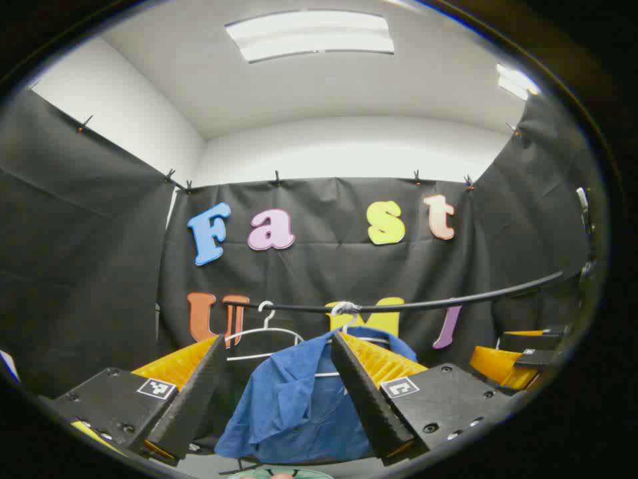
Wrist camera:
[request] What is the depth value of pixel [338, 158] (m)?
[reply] 1.89 metres
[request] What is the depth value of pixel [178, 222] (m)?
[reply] 0.99 metres
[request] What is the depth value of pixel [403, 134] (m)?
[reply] 1.95 metres
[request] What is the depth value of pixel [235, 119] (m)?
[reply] 2.18 metres
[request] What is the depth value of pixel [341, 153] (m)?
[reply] 1.92 metres
